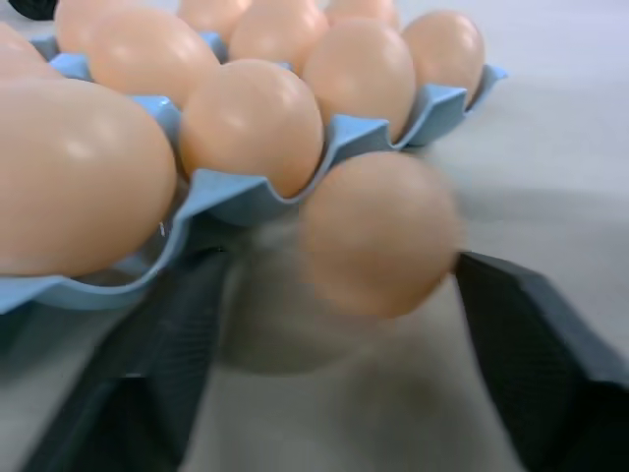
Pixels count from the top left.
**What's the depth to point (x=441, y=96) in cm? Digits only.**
13

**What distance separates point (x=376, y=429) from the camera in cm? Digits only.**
9

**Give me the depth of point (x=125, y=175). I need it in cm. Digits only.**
8

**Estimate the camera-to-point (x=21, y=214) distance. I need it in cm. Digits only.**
7

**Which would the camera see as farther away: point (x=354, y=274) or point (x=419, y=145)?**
point (x=419, y=145)

